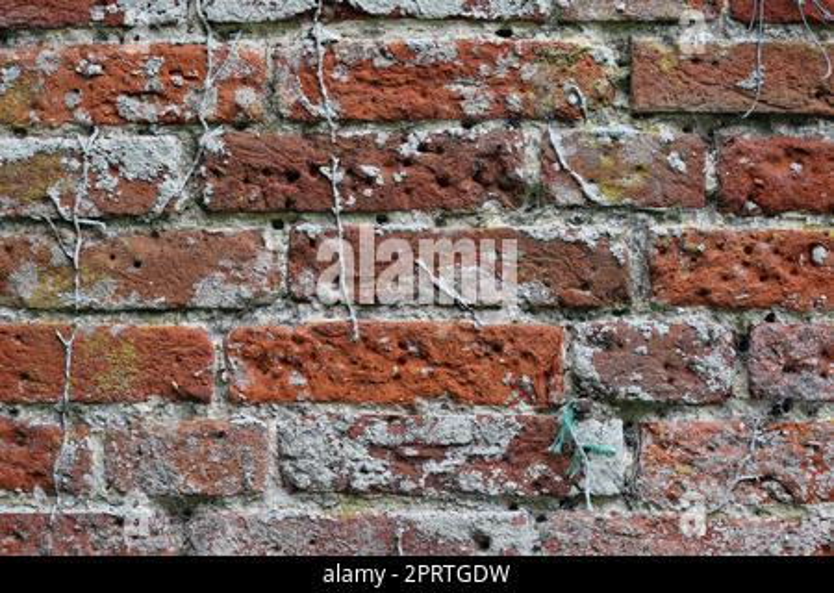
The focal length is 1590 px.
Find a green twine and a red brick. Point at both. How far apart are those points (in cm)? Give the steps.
Green twine: at (579, 449), depth ≈ 103.4 cm
Red brick: at (362, 534), depth ≈ 104.1 cm
Difference across the image ≈ 15.2 cm
Depth difference = 104.1 - 103.4 = 0.7 cm
Total distance = √(difference across the image² + depth difference²) = √(15.2² + 0.7²) = 15.2 cm
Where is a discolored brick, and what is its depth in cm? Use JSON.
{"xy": [438, 454], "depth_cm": 103.7}
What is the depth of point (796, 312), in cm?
103.4
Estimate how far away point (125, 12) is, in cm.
105.0
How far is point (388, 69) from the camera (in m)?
1.037
